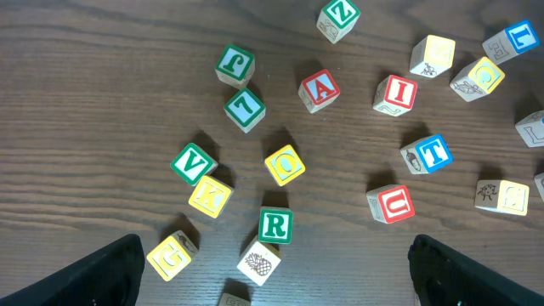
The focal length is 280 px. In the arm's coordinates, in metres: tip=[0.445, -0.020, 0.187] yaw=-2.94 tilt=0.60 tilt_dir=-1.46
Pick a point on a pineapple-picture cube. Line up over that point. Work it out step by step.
Pineapple-picture cube: at (261, 256)
Where the gripper would land: (261, 213)
Gap right in the picture ≈ 0.000 m
Gap up in the picture ≈ -0.038 m
Picture right, in the arm's axes = (cos(yaw), sin(yaw)) = (cos(-2.94), sin(-2.94)) = (-0.980, -0.200)
Picture up, in the arm's axes = (-sin(yaw), cos(yaw)) = (0.200, -0.980)
Move = gap right × picture right + gap up × picture up = 0.000 × (-0.980, -0.200) + (-0.038) × (0.200, -0.980) = (-0.008, 0.037) m
Goal = tip + move = (0.445, -0.020) + (-0.008, 0.037) = (0.437, 0.017) m
Distance to move = √((-0.008)² + 0.037²) = 0.038 m
Lined up to begin with (within 0.02 m)? 0.038 ≥ 0.02, so no
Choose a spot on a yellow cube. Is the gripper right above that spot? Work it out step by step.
Yellow cube: at (284, 164)
Where the gripper would land: (261, 213)
Gap right in the picture ≈ 0.021 m
Gap up in the picture ≈ 0.046 m
Picture right, in the arm's axes = (cos(yaw), sin(yaw)) = (cos(-2.94), sin(-2.94)) = (-0.980, -0.200)
Picture up, in the arm's axes = (-sin(yaw), cos(yaw)) = (0.200, -0.980)
Move = gap right × picture right + gap up × picture up = 0.021 × (-0.980, -0.200) + 0.046 × (0.200, -0.980) = (-0.011, -0.049) m
Goal = tip + move = (0.445, -0.020) + (-0.011, -0.049) = (0.434, -0.069) m
Distance to move = √((-0.011)² + (-0.049)²) = 0.050 m
Lined up (within 0.02 m)? 0.050 ≥ 0.02, so no
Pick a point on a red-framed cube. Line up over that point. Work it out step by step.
Red-framed cube: at (318, 90)
Where the gripper would land: (261, 213)
Gap right in the picture ≈ 0.053 m
Gap up in the picture ≈ 0.119 m
Picture right, in the arm's axes = (cos(yaw), sin(yaw)) = (cos(-2.94), sin(-2.94)) = (-0.980, -0.200)
Picture up, in the arm's axes = (-sin(yaw), cos(yaw)) = (0.200, -0.980)
Move = gap right × picture right + gap up × picture up = 0.053 × (-0.980, -0.200) + 0.119 × (0.200, -0.980) = (-0.028, -0.127) m
Goal = tip + move = (0.445, -0.020) + (-0.028, -0.127) = (0.417, -0.147) m
Distance to move = √((-0.028)² + (-0.127)²) = 0.130 m
Lined up to begin with (within 0.02 m)? 0.130 ≥ 0.02, so no
